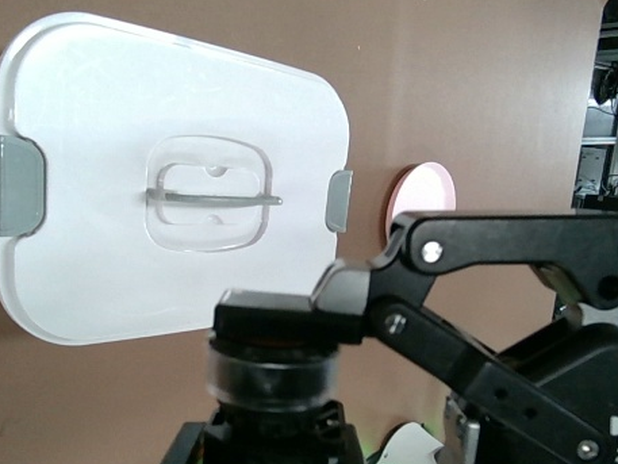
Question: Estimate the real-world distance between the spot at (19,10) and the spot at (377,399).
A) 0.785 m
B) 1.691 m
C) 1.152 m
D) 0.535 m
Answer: A

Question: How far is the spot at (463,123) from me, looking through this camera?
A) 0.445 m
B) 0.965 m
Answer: B

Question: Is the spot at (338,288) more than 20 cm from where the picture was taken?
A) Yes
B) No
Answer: B

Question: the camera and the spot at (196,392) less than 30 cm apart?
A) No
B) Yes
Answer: A

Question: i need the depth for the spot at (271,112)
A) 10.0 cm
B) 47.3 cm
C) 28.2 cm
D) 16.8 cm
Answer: B

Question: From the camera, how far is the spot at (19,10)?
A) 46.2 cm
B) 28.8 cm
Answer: A

